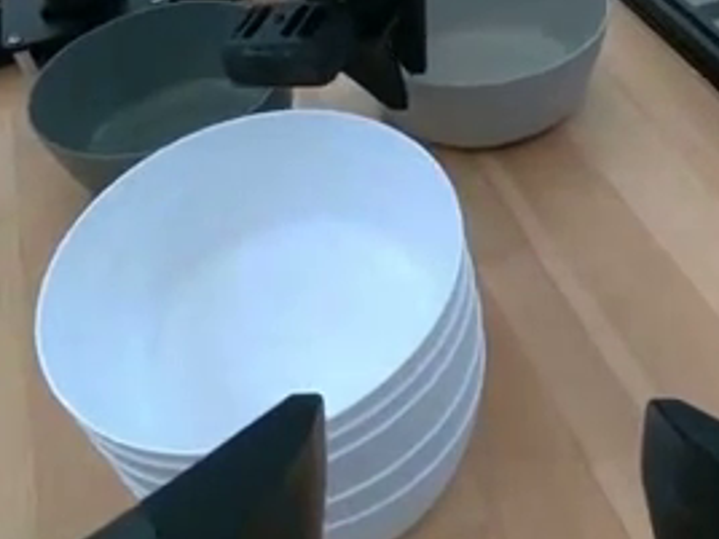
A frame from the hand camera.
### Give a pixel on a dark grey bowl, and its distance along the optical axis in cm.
(132, 89), 59.2 cm

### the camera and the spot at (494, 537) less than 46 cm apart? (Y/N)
Y

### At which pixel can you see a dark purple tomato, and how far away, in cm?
dark purple tomato not visible

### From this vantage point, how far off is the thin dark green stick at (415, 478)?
no thin dark green stick visible

